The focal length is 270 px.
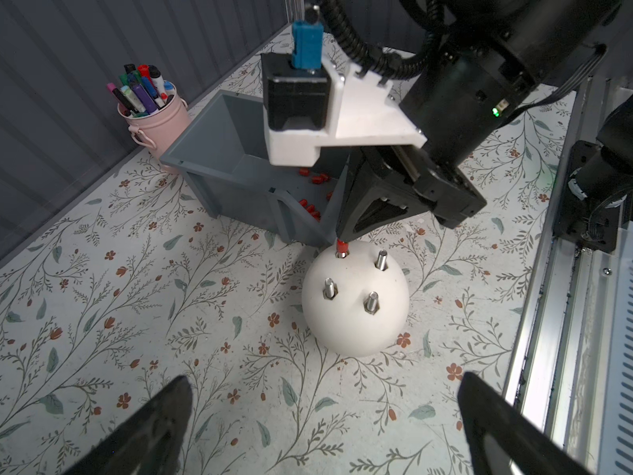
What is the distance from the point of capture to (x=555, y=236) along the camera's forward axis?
1.257ft

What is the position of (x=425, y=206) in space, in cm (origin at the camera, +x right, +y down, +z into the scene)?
(7.1, -1.9, 17.4)

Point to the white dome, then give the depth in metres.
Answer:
[355, 324], 0.247 metres

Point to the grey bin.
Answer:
(207,164)

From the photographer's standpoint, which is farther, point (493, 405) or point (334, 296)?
point (334, 296)

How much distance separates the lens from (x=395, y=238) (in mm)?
403

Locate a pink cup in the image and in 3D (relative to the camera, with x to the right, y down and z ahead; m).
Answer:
[159, 127], at (-0.253, -0.166, 0.432)

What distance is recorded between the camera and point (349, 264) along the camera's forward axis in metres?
0.260

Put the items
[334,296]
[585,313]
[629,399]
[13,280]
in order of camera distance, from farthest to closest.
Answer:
[13,280]
[585,313]
[629,399]
[334,296]

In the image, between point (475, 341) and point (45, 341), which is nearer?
point (475, 341)

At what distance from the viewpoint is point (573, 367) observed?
30.1 centimetres

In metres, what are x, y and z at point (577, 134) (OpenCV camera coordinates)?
(0.468, -0.173, 0.469)

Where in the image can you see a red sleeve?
[342, 248]

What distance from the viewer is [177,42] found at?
1.830 feet

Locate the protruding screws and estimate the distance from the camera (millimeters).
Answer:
(372,302), 235 millimeters

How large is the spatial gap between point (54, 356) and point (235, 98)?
1.388 feet

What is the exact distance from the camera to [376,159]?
0.174 meters

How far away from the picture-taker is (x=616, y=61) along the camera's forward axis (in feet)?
1.684

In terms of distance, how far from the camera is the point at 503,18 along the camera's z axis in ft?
0.394

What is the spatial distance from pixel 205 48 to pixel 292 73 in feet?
2.111

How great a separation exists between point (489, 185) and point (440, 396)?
1.043 feet

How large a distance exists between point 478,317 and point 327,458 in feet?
0.783
